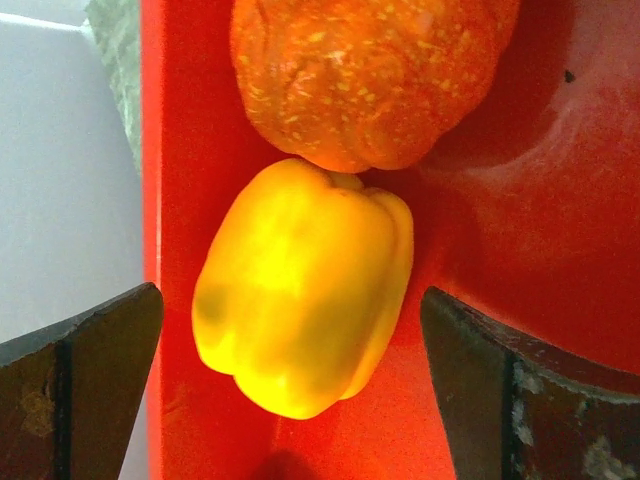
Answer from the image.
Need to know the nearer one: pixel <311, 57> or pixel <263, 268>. pixel <311, 57>
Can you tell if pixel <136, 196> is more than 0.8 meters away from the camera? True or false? false
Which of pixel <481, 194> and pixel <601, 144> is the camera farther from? pixel <481, 194>
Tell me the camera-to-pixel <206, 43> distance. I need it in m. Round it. 0.13 meters
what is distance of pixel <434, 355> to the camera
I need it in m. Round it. 0.13 meters
